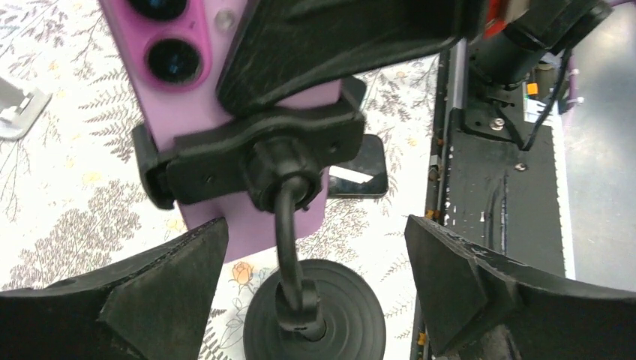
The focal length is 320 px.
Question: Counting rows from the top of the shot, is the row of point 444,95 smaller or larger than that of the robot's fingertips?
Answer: Smaller.

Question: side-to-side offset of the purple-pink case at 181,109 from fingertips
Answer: 41 millimeters to the left.

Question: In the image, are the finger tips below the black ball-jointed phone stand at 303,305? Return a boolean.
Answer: False.

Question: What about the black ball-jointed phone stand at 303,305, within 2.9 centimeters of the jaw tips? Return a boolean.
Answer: False

